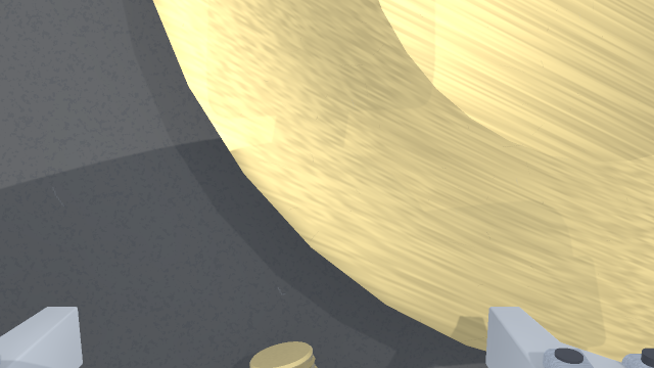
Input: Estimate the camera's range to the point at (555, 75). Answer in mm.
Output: 148 mm
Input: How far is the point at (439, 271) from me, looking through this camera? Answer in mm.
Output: 128 mm
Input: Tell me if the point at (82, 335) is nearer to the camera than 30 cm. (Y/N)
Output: Y
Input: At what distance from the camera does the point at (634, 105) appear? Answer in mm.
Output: 152 mm
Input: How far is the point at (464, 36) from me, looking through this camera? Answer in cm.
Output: 14.4 cm
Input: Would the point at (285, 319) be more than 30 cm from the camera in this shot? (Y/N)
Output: N
